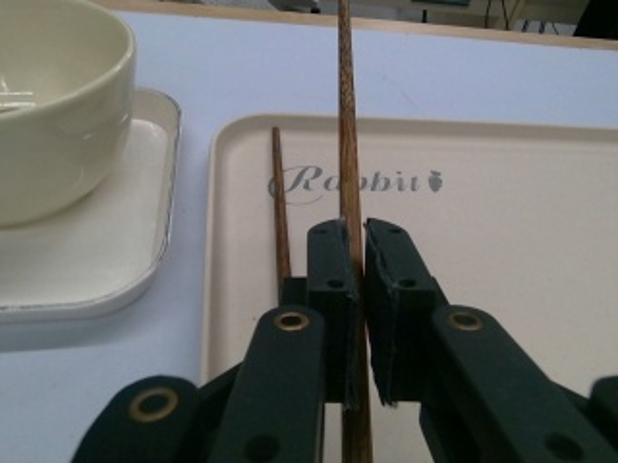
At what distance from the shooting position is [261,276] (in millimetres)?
178

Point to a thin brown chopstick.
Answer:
(348,145)

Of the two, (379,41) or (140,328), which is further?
(379,41)

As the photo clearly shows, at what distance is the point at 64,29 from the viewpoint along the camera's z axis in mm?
200

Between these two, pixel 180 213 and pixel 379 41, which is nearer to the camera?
pixel 180 213

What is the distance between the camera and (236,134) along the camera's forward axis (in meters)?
0.24

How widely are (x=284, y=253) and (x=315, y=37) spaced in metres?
0.26

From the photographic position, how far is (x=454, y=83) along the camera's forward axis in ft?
1.12

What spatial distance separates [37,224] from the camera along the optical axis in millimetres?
182

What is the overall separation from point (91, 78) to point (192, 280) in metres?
0.12

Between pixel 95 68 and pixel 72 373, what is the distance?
143mm

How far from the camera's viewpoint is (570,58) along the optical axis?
0.42 m

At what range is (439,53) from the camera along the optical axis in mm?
383

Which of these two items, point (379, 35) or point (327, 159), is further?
point (379, 35)

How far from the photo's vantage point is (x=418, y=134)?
27.0cm

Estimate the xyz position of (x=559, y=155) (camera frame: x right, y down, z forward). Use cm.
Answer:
(16.9, -5.1, 28.0)

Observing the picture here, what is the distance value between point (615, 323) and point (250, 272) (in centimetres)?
16.4

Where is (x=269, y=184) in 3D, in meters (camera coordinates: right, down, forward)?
(-0.021, -0.025, 0.220)
